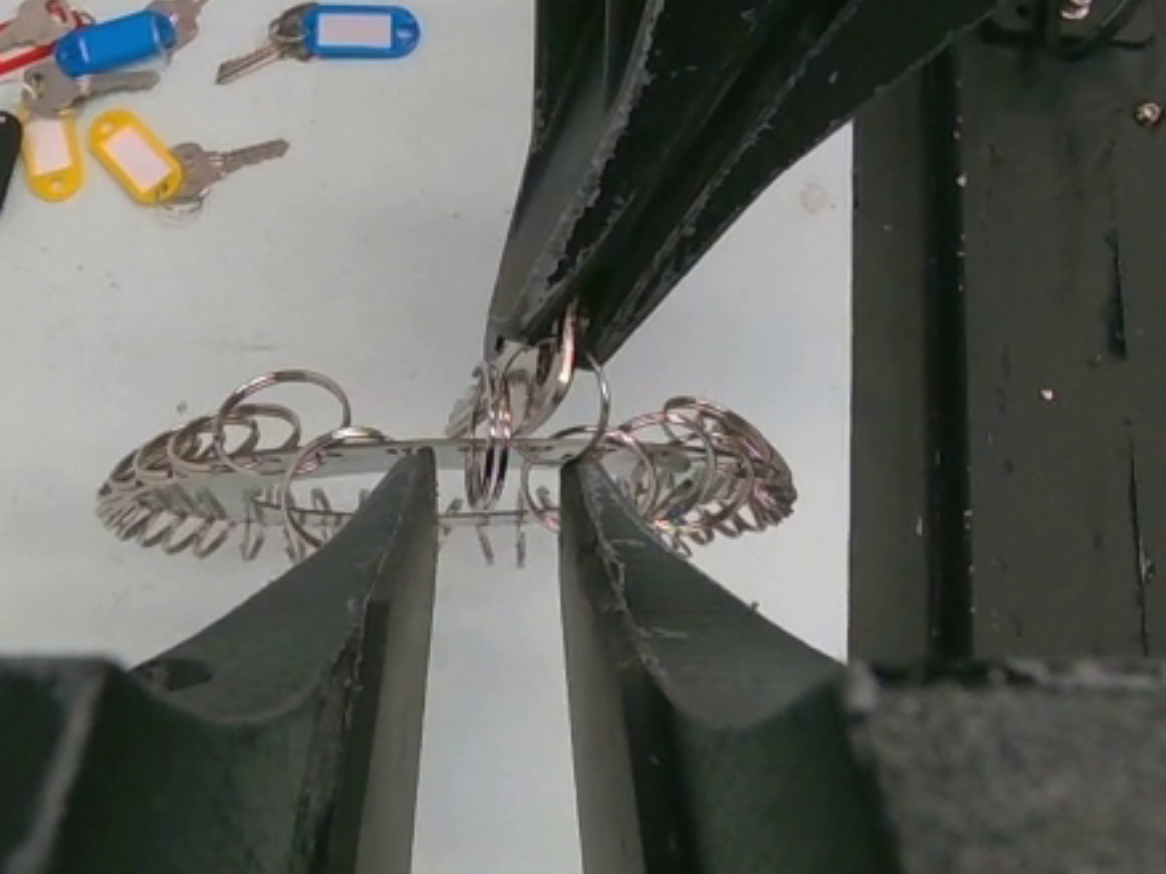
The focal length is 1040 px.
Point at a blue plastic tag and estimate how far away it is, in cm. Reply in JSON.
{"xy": [341, 33], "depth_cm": 42.5}
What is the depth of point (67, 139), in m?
0.412
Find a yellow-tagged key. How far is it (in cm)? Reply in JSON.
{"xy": [152, 174], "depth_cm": 40.6}
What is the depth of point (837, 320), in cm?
39.5
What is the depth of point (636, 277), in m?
0.133
